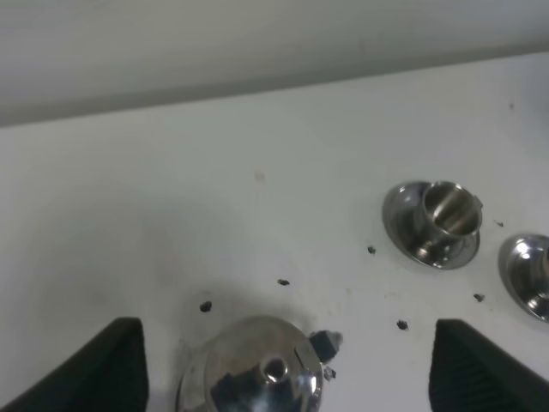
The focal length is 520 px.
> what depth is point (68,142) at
Around 49.2 cm.
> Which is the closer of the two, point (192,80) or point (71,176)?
That would be point (71,176).
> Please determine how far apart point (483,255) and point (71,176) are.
~39.7 cm
